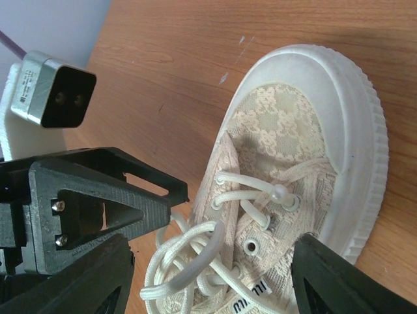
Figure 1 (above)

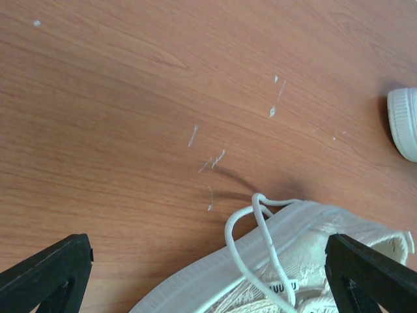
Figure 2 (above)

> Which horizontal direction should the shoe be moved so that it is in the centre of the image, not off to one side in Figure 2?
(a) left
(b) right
a
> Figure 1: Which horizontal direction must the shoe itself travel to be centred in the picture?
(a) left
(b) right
a
